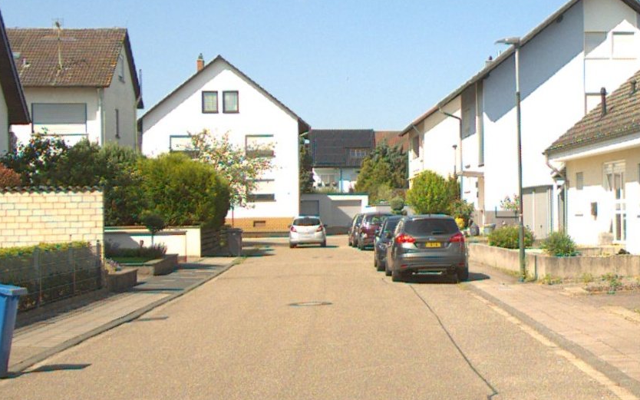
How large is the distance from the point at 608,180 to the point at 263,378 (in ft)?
81.9

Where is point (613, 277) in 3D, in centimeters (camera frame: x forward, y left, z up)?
(2561, -617, -155)

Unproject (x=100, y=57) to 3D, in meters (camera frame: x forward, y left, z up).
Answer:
(61.23, 10.49, 6.53)

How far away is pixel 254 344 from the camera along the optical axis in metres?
15.0

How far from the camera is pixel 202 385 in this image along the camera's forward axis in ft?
37.8

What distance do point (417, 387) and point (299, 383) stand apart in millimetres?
1100

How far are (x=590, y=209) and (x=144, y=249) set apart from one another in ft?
44.5

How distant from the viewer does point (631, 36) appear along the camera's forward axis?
2198 inches

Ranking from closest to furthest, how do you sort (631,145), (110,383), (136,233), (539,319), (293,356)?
(110,383), (293,356), (539,319), (631,145), (136,233)

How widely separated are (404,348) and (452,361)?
4.38 ft

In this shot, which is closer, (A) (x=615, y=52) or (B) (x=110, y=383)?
(B) (x=110, y=383)

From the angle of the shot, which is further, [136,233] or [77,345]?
[136,233]

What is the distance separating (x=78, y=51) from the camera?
61864 millimetres

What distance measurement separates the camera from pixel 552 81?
183 ft

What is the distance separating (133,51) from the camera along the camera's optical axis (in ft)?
216

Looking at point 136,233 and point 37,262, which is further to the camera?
point 136,233

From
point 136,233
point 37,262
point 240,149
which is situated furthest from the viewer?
point 240,149

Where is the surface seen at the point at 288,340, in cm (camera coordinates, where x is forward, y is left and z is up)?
(1519, 38, -163)

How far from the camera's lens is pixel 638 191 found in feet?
103

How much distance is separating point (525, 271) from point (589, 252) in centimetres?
460

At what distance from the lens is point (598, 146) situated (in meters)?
33.3

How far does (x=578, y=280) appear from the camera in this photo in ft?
83.3

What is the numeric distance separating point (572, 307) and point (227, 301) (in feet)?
22.7
